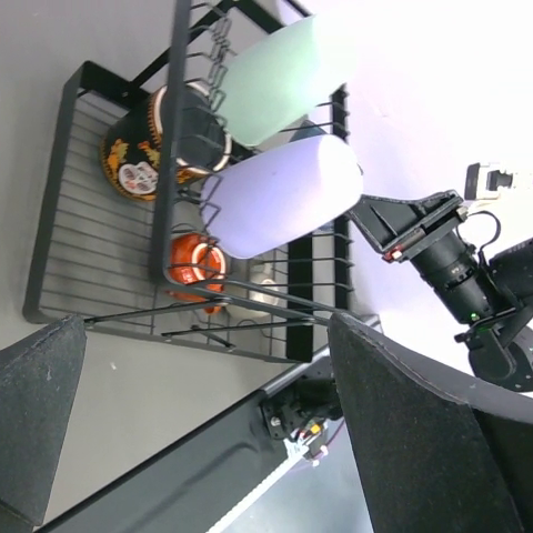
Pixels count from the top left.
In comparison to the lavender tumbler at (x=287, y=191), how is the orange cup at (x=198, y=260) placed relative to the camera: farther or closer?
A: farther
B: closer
A: farther
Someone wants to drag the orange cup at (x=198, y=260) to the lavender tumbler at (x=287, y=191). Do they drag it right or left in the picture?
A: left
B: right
B: right
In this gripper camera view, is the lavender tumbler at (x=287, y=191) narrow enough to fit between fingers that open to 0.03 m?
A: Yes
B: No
B: No
